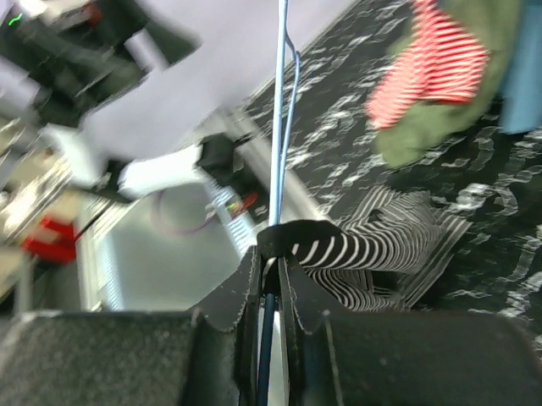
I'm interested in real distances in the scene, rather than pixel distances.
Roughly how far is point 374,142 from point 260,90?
0.371m

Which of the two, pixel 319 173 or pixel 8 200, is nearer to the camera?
pixel 319 173

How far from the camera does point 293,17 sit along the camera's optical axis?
82.8 centimetres

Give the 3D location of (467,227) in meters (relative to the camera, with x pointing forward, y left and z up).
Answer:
(0.452, -0.265, -0.029)

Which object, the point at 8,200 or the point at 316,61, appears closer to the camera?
the point at 316,61

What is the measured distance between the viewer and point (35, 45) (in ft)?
1.258

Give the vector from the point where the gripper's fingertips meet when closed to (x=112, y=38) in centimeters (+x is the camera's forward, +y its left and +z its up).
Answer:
(23.7, 18.9, 21.8)

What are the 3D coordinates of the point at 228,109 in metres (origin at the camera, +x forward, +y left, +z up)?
(0.888, 0.124, 0.261)

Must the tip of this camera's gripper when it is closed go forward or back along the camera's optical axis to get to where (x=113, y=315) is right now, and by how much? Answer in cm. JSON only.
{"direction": "back", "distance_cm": 11.6}

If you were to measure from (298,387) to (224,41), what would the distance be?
33.98 inches

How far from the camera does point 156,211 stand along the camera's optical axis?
858 mm

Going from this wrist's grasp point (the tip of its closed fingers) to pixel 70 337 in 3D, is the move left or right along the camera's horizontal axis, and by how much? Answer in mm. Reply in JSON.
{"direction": "left", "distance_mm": 18}

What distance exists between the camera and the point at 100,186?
2.193 ft

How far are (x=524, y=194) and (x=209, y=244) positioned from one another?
0.549 meters

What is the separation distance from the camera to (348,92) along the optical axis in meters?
0.668

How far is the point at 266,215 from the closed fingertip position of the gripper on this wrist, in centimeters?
49.9

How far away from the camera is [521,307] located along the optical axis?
1.267ft

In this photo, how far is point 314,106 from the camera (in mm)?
705

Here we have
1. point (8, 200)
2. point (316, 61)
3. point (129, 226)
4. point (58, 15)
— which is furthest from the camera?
point (8, 200)

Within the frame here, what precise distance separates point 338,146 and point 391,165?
120 millimetres

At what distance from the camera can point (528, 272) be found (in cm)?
39.6

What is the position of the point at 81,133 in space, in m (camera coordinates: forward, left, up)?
(0.537, 0.315, 0.120)

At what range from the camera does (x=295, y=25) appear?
0.843 metres

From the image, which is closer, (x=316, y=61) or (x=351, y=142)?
(x=351, y=142)

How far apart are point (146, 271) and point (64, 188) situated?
2.378ft

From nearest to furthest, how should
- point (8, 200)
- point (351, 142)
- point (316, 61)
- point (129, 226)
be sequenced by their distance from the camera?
point (351, 142) < point (316, 61) < point (129, 226) < point (8, 200)

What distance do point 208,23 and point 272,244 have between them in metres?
0.776
